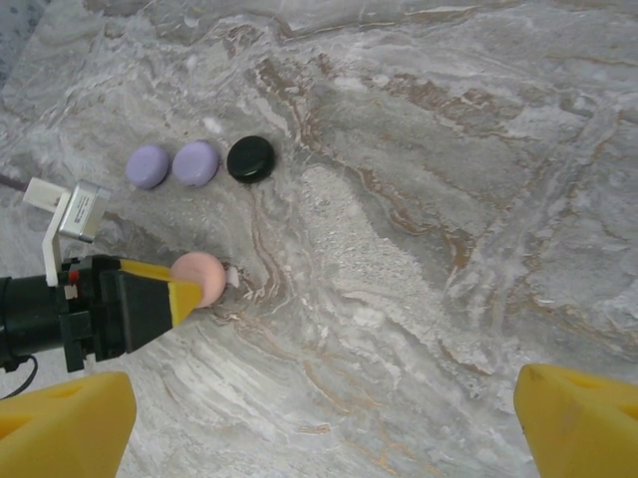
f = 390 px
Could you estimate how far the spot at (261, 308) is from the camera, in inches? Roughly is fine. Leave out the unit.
13
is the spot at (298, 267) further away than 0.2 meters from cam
yes
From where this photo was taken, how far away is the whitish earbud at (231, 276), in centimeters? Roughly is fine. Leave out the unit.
36
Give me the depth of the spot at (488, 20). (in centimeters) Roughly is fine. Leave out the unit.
35
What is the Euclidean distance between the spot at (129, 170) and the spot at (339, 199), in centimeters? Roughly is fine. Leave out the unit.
24
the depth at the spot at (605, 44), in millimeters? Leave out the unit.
311
